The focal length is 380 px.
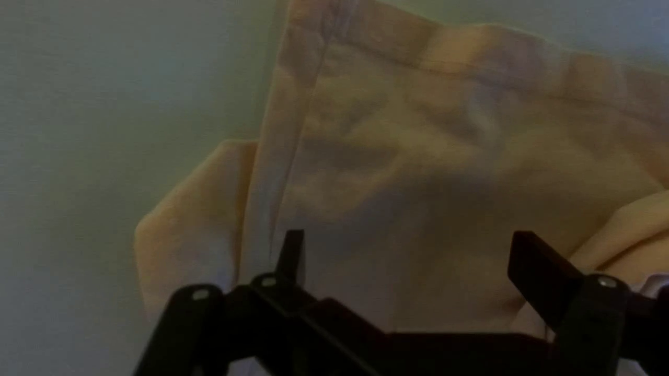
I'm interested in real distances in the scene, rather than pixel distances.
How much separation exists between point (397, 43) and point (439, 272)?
11.1 centimetres

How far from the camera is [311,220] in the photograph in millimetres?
175

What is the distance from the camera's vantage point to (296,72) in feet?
0.54

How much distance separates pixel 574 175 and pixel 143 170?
201 millimetres

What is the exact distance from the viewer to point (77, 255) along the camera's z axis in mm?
188

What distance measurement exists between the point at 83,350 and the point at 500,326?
0.721ft

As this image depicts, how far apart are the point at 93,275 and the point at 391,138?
161 mm

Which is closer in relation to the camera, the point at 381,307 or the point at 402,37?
the point at 402,37

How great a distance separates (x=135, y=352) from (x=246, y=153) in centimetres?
12.7

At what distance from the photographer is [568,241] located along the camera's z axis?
0.19m

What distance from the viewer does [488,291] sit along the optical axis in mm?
192

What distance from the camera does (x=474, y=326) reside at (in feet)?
0.65

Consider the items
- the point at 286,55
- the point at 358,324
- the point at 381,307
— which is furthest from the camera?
the point at 381,307

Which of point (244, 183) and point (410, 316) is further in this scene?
point (410, 316)

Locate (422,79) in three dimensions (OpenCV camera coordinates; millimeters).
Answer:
(38, -49, 168)

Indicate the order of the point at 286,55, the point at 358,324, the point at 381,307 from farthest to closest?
the point at 381,307 > the point at 286,55 > the point at 358,324

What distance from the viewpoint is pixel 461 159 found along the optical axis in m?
0.17

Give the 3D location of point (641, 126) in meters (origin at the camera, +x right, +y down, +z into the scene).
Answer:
(0.142, -0.030, 0.179)

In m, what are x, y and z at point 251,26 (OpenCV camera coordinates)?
(-0.036, -0.069, 0.162)

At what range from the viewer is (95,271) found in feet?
0.62

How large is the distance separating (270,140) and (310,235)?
0.05 m

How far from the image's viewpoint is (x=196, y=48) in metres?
0.16

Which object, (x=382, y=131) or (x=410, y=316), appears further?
(x=410, y=316)
